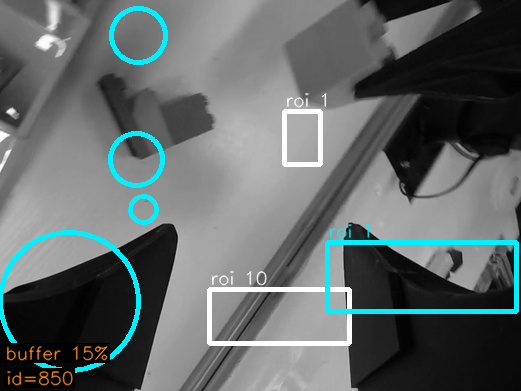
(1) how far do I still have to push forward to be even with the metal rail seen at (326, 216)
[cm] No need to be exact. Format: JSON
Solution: {"value_cm": 16}
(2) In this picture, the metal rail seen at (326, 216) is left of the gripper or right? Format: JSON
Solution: {"value": "right"}
